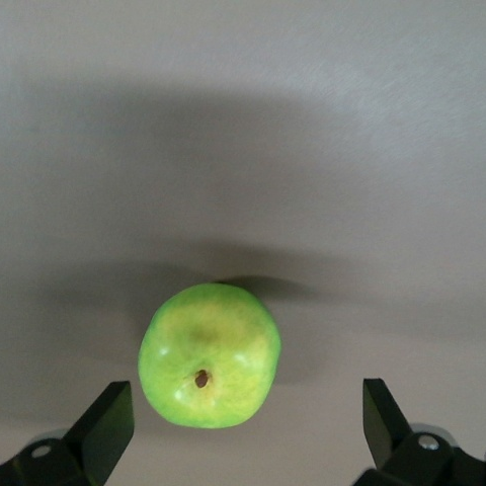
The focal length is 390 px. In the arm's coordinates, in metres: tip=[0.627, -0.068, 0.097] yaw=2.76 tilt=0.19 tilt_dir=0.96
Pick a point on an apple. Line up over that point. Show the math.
Apple: pixel (209, 353)
Spot straight below the gripper: (257, 324)
Error right in the picture ≈ -0.024 m
Error up in the picture ≈ -0.008 m
Picture right, in the arm's axes = (cos(yaw), sin(yaw)) = (cos(2.76), sin(2.76)) = (-0.928, 0.372)
Picture up, in the arm's axes = (-sin(yaw), cos(yaw)) = (-0.372, -0.928)
Move = error right × picture right + error up × picture up = -0.024 × (-0.928, 0.372) + (-0.008) × (-0.372, -0.928) = (0.025, -0.002) m
Target = tip + move = (0.627, -0.068) + (0.025, -0.002) = (0.652, -0.070) m
Length of the move = √(0.025² + (-0.002)²) = 0.025 m
Lined up before the move (within 0.02 m)? 0.025 ≥ 0.02, so no
